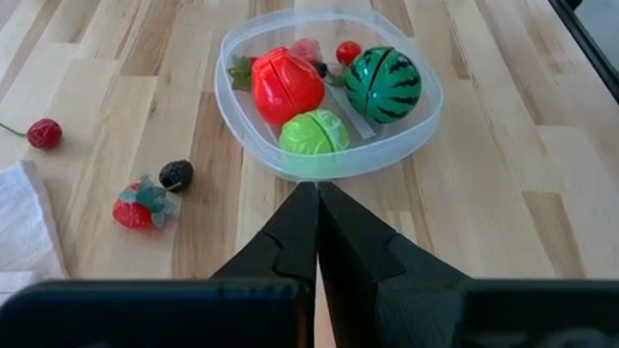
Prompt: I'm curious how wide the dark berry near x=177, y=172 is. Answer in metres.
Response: 0.025 metres

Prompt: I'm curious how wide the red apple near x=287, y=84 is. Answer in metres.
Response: 0.054 metres

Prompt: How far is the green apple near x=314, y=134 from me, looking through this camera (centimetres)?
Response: 28.2 centimetres

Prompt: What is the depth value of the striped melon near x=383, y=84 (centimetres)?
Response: 29.7 centimetres

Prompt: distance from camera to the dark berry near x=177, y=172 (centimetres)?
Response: 29.1 centimetres

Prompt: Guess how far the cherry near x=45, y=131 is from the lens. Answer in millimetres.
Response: 315 millimetres

